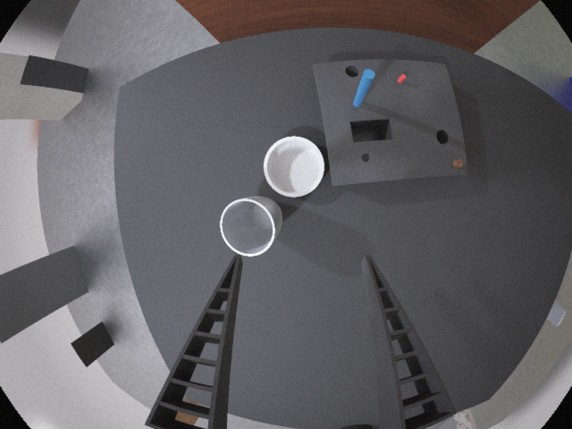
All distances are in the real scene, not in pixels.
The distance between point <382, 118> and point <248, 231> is 17.2 centimetres.
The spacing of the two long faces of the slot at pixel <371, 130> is 1.9 centimetres.
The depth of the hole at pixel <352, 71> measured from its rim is 1.1 centimetres.
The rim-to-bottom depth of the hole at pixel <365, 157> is 0.6 centimetres.
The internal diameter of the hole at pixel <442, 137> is 1.4 centimetres.
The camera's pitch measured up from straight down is 16°.
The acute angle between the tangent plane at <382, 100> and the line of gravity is 90°.
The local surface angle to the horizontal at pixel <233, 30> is 90°.
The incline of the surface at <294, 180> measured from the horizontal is 0°.
